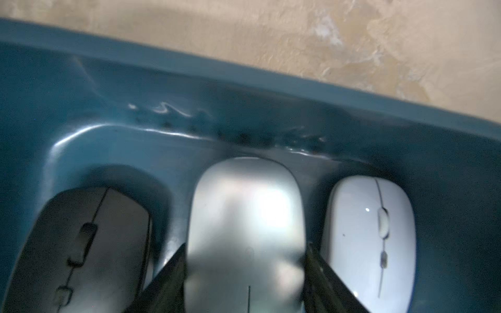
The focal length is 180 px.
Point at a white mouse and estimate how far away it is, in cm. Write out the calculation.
Position in the image: (371, 230)
Opposite edges: (321, 241), (416, 247)
Size in the image = sqrt((416 - 321)^2 + (247 - 241)^2) = 95 px
True size ≈ 5.6 cm
Depth = focal length * true size / size in the image = 180 * 5.6 / 95 = 10.6 cm
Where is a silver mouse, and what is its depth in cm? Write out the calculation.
Position in the image: (244, 211)
Opposite edges: (188, 235), (305, 235)
Size in the image = 305 - 188 = 117 px
True size ≈ 5.6 cm
Depth = focal length * true size / size in the image = 180 * 5.6 / 117 = 8.6 cm
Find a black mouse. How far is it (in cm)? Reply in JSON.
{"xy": [81, 244], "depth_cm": 8.2}
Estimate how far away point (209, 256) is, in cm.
8.0
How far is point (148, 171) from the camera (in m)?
0.107
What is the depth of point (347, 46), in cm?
12.2
